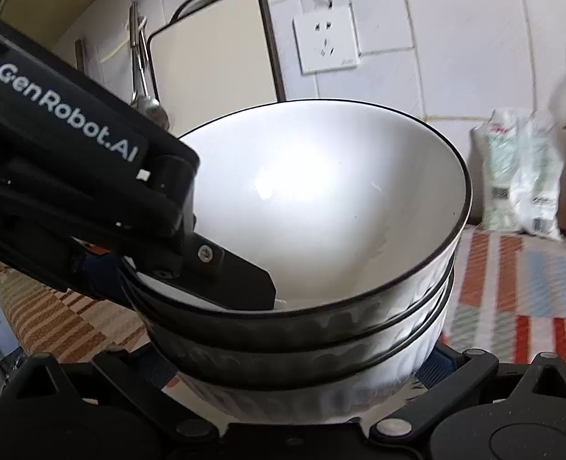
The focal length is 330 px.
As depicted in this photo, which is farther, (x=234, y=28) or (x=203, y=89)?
(x=203, y=89)

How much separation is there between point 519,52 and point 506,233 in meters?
0.224

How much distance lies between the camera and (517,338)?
0.657 feet

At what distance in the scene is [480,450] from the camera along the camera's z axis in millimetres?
42

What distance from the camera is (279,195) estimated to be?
15.1 cm

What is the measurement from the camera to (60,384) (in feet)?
0.195

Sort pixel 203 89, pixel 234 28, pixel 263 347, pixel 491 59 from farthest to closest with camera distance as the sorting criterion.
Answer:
pixel 203 89 → pixel 234 28 → pixel 491 59 → pixel 263 347

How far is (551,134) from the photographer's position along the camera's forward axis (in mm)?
296

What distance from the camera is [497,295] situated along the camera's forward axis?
0.820ft

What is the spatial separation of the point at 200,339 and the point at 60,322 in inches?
15.54

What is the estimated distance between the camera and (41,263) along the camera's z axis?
0.113 meters

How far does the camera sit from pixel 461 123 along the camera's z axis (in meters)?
0.370

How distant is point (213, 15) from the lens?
0.466 metres

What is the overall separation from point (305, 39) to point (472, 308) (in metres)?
0.404

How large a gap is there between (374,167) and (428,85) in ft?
1.047

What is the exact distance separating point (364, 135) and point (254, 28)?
41.3 centimetres

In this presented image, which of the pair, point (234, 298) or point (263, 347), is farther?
point (234, 298)

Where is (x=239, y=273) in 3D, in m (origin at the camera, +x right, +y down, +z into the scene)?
(-0.014, 0.014, 0.111)

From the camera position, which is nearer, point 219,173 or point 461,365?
point 461,365

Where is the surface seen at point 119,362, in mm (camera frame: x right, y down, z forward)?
(-44, 34, 77)

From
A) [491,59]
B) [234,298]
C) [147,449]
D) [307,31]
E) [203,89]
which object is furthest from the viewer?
[203,89]

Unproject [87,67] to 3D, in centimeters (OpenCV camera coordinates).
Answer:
(-54.4, -46.1, 74.6)

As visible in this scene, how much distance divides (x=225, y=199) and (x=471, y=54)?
36.7 cm
